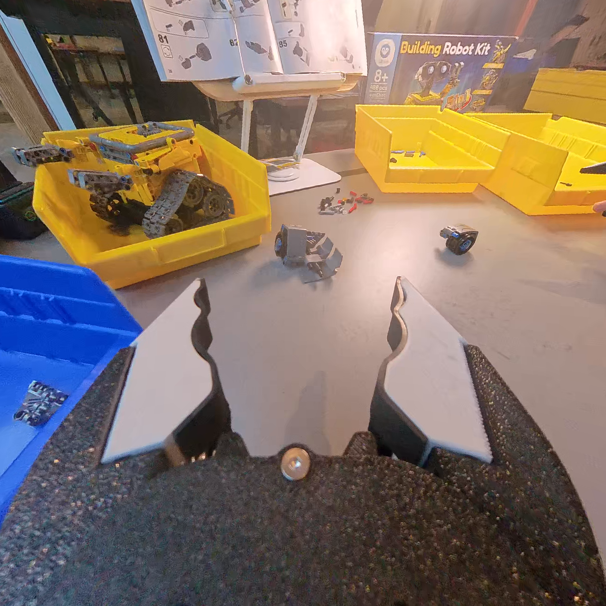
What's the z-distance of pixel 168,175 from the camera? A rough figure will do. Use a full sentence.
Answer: Pixel 168,175 lies at roughly 0.32 m from the camera.
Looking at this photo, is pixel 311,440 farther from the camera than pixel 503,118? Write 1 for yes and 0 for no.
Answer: 0
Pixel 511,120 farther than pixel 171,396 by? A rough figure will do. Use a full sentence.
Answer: From the viewpoint, pixel 511,120 is farther than pixel 171,396 by approximately 0.50 m.
